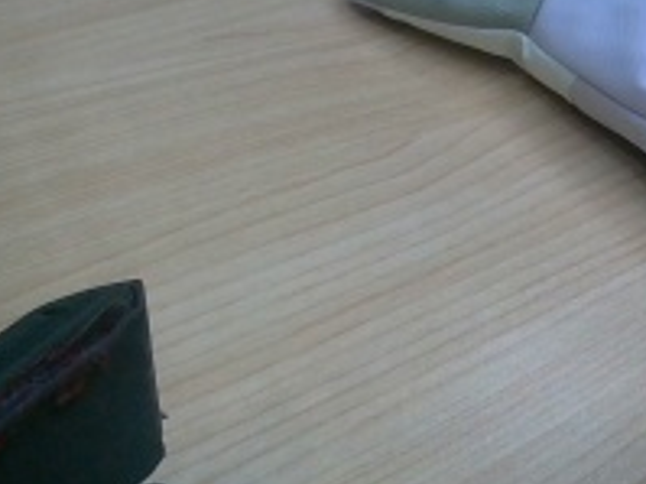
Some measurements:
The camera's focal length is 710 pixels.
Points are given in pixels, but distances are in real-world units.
straight-line distance the point at (271, 125) to the point at (121, 141) = 0.045 meters.
the point at (17, 154) distance from viewpoint = 0.227 meters.
the point at (310, 453) camera distance = 0.138 meters.
estimated depth of the point at (121, 141) = 0.228 meters.
the point at (271, 125) depth (from camera) = 0.227 meters.
the point at (277, 222) camera distance = 0.191 meters.
